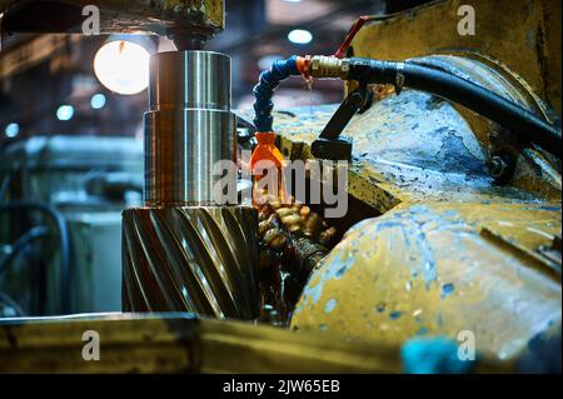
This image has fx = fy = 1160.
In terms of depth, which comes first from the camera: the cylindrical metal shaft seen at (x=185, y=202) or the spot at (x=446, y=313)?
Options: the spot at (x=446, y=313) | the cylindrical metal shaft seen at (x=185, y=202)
the spot at (x=446, y=313)
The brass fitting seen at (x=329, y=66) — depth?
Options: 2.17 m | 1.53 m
1.53 m
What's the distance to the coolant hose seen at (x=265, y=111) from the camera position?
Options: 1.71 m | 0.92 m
1.71 m
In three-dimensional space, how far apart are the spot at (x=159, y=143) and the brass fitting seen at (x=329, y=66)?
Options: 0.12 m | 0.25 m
0.25 m
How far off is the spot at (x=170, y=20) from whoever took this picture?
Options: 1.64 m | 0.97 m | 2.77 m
1.64 m
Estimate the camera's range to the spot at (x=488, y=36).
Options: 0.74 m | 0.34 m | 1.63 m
1.63 m
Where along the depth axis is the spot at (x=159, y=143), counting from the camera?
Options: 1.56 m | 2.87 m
1.56 m
